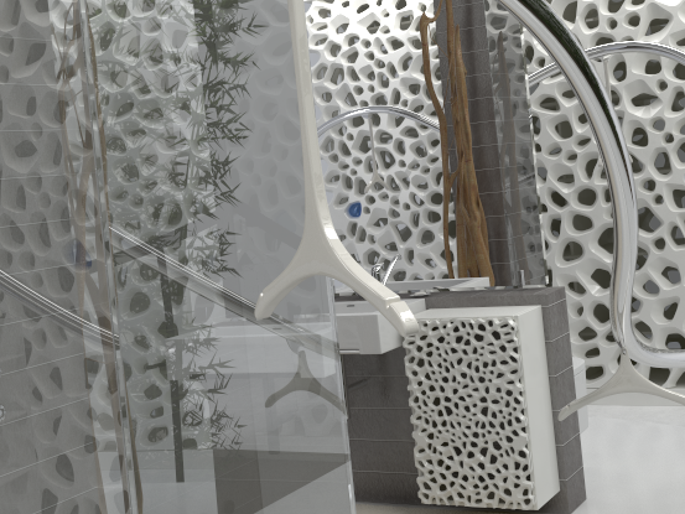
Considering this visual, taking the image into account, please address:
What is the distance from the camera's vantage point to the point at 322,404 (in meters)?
2.81

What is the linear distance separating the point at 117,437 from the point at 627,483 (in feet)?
9.40

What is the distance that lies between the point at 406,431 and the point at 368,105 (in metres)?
1.36

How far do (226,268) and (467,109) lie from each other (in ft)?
6.96

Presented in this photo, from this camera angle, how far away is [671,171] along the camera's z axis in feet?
20.4

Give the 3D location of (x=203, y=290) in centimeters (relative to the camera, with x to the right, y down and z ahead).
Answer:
(-30, 7, 243)

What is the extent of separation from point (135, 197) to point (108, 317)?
25cm

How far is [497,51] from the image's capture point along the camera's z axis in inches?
169

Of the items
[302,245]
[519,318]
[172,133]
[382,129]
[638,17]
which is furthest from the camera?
[638,17]

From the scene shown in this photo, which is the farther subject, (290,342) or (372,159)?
(372,159)

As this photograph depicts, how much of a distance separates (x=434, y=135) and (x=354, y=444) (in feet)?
4.39

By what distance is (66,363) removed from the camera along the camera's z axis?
2.29 meters

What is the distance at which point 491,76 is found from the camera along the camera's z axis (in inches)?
170

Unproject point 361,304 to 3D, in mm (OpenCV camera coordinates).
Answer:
(78, 191, 4542)

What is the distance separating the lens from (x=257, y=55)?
2.64m

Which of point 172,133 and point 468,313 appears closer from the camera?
point 172,133

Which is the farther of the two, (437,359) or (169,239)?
(437,359)

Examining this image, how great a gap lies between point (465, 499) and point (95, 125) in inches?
97.5

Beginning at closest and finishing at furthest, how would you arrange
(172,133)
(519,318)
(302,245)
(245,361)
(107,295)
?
(302,245) → (107,295) → (172,133) → (245,361) → (519,318)

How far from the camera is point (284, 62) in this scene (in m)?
2.73

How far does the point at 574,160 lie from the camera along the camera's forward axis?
21.5ft

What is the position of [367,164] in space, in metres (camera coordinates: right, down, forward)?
(0.11, -0.39, 4.65)

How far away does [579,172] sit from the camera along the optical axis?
6.49m
